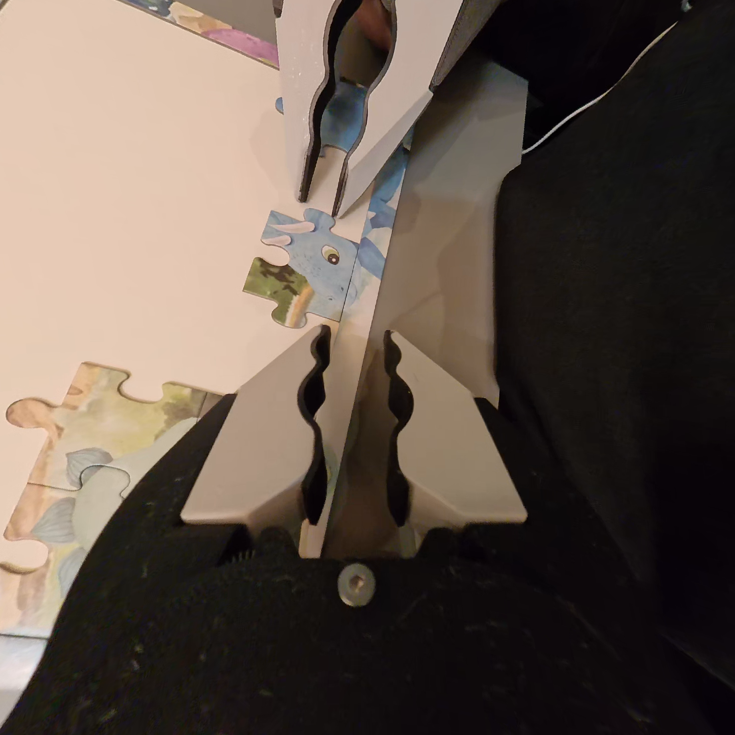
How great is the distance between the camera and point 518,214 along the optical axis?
18.3 cm

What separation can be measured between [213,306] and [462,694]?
148 mm

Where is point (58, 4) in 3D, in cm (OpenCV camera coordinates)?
(-15.0, -17.7, 15.2)

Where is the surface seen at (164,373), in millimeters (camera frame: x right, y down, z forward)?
(-85, 2, 133)

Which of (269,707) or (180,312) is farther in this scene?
(180,312)

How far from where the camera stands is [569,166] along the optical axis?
171mm

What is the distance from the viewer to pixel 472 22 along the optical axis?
0.120 metres

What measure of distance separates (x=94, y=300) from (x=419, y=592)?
0.522 feet

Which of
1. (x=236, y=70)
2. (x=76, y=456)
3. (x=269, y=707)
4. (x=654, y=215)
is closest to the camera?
(x=269, y=707)

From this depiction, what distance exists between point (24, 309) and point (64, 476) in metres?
0.068

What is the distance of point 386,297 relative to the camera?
168 millimetres

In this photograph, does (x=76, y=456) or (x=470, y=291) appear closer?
(x=76, y=456)

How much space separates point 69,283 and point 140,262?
2.8 cm

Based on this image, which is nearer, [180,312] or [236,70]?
[180,312]

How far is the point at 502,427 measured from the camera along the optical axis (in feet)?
0.280

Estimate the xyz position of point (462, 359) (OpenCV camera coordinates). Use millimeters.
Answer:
(50, -5, 172)

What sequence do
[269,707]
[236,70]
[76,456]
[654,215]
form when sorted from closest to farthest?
[269,707] → [76,456] → [654,215] → [236,70]

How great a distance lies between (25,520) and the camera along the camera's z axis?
11.2 centimetres

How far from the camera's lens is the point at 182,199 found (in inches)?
5.88

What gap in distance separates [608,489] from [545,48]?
0.284 metres

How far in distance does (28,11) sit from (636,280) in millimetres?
306

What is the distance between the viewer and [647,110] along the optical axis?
0.501 feet

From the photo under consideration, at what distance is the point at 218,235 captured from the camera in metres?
0.151
